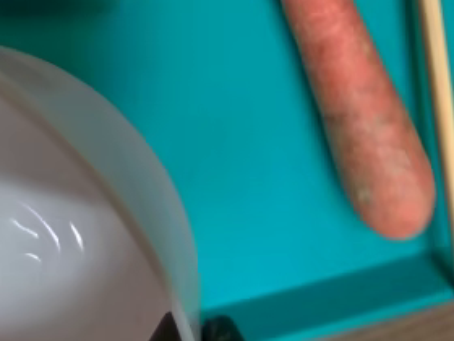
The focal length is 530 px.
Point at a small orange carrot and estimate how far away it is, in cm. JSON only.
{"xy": [383, 166], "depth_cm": 16.9}
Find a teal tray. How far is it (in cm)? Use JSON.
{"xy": [192, 62], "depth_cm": 16.9}
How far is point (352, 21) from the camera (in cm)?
15.8
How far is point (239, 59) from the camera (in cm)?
17.2
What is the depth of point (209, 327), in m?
0.086
